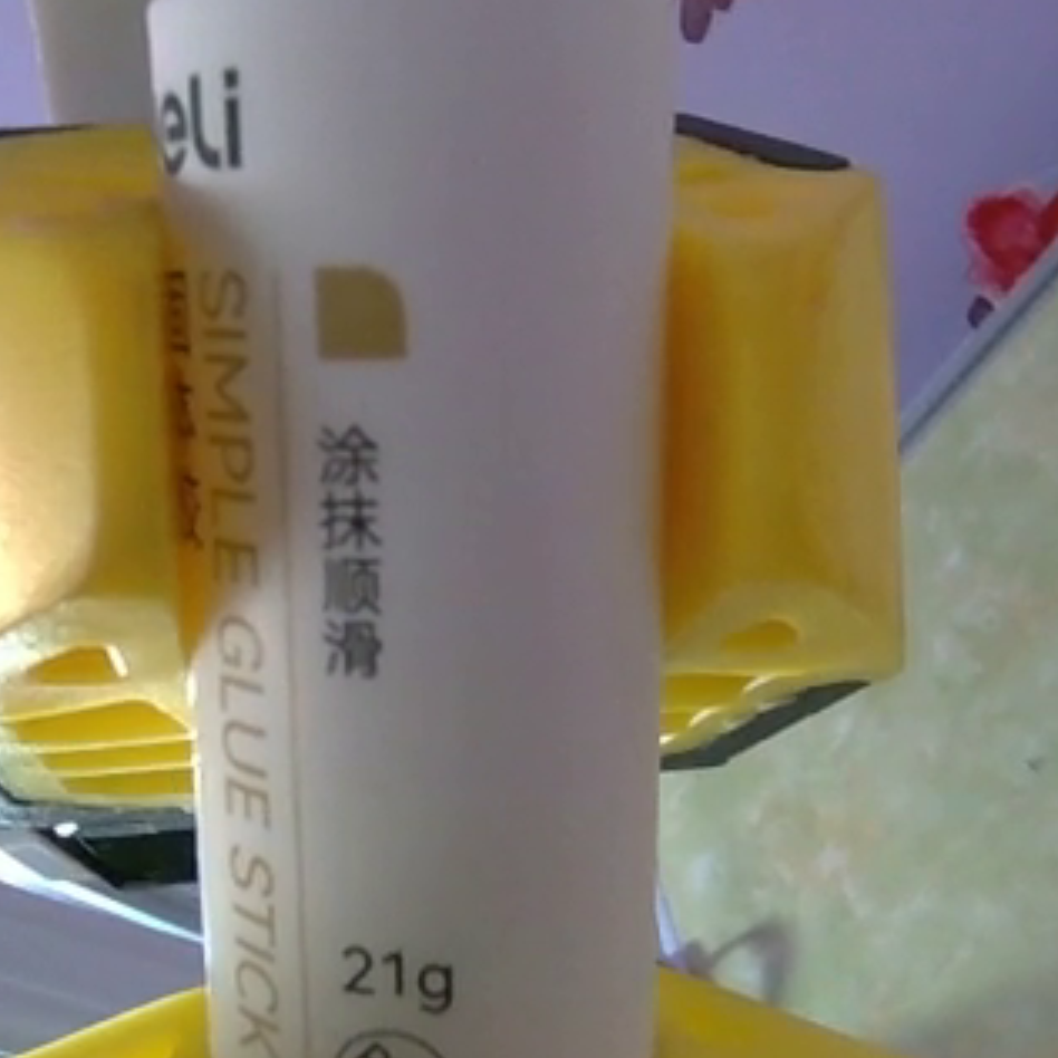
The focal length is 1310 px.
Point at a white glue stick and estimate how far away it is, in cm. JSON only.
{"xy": [416, 41], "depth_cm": 5.1}
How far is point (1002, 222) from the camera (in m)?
0.663
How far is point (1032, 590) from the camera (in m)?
0.506
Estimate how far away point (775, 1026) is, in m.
0.080
